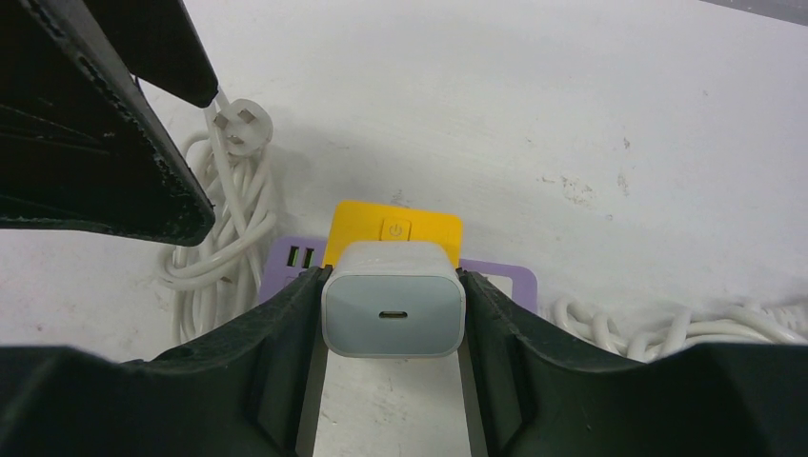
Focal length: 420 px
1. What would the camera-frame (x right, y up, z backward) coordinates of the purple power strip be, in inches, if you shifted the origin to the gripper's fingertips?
(-2.6, -0.2, -3.8)
